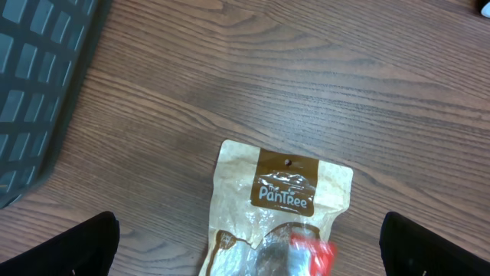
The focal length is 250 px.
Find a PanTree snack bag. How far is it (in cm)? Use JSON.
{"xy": [281, 192], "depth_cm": 26.7}
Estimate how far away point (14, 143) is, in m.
0.204
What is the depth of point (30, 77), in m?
0.196
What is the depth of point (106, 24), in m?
0.284
